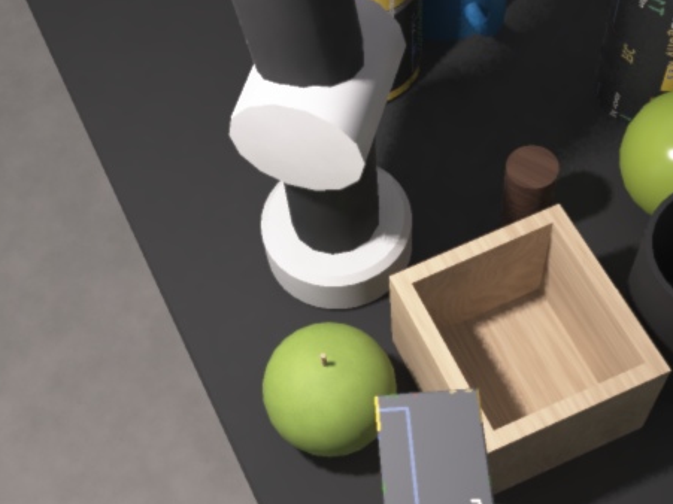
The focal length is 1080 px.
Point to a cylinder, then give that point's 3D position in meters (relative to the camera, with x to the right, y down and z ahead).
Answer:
[528, 184], at (0.100, -0.035, 0.570)

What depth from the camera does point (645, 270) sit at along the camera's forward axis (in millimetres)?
500

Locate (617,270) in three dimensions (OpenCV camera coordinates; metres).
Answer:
(0.154, 0.010, 0.603)

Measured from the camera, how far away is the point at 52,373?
1.41 meters

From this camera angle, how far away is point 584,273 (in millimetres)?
525

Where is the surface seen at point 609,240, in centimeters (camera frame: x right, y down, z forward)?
(15.3, -0.6, 61.3)

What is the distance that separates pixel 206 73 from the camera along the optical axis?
692 mm

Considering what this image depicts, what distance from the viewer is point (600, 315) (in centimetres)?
52.6

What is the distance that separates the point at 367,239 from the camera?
0.58 m

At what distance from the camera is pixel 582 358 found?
22.65 inches

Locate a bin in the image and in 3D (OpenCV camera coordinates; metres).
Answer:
(528, 343), at (0.103, 0.049, 0.581)

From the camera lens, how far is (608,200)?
626 millimetres
